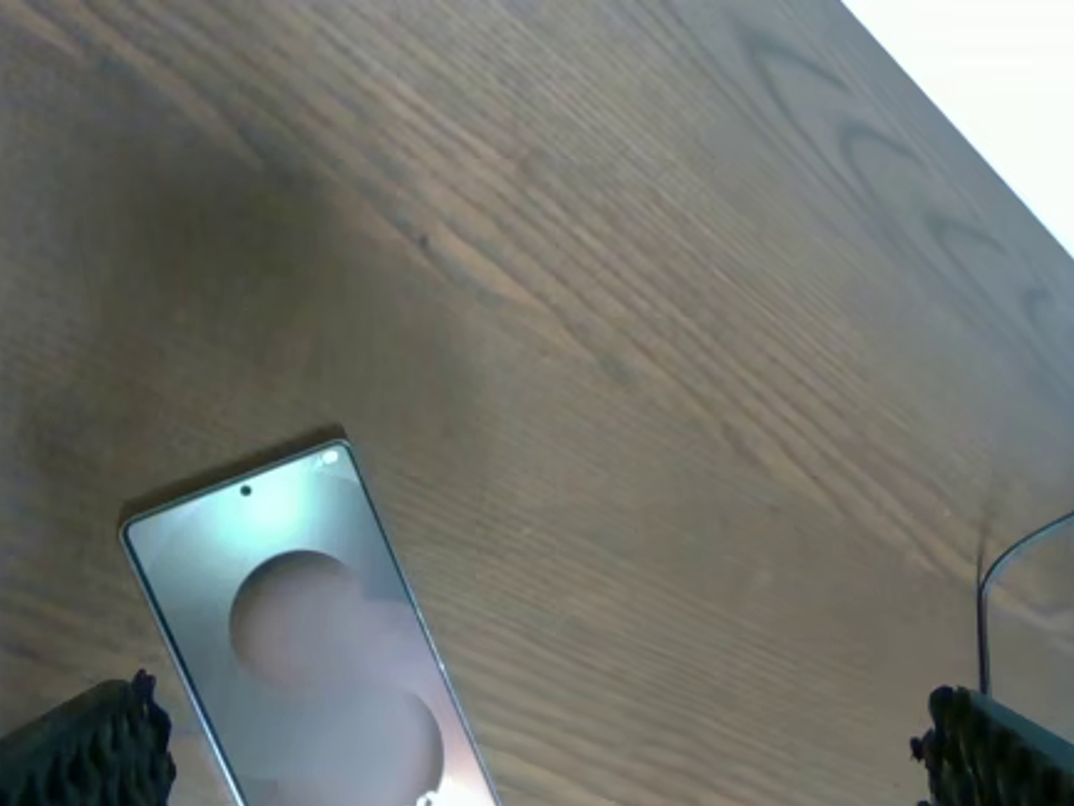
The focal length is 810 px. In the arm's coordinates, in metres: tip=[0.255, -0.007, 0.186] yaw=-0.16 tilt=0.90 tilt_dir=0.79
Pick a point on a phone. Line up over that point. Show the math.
Phone: at (276, 591)
Spot straight below the gripper: (186, 670)
Gap right in the image ≈ 0.025 m
Gap up in the image ≈ 0.025 m
Image right, in the arm's axes = (cos(yaw), sin(yaw)) = (cos(-0.16), sin(-0.16)) = (0.987, -0.159)
Image up, in the arm's axes = (-sin(yaw), cos(yaw)) = (0.159, 0.987)
Move = gap right × image right + gap up × image up = 0.025 × (0.987, -0.159) + 0.025 × (0.159, 0.987) = (0.029, 0.021) m
New position = tip + move = (0.255, -0.007) + (0.029, 0.021) = (0.284, 0.014) m
Length of the move = √(0.029² + 0.021²) = 0.036 m
Lined up before moving (within 0.02 m)? 0.036 ≥ 0.02, so no
